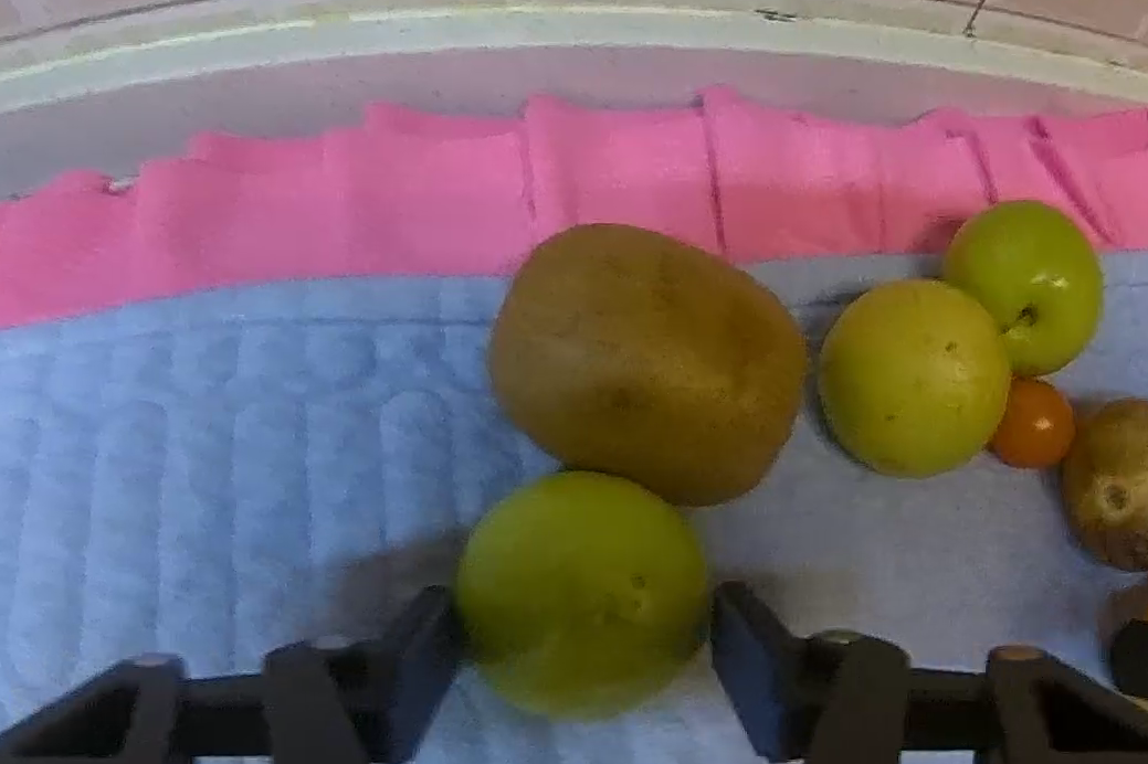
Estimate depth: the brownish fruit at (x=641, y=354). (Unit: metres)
About 0.153 metres
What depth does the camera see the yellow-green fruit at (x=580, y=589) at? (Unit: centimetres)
About 13.3 centimetres
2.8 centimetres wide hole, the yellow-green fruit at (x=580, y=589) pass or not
No
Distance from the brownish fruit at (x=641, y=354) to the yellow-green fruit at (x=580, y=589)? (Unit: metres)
About 0.045 metres
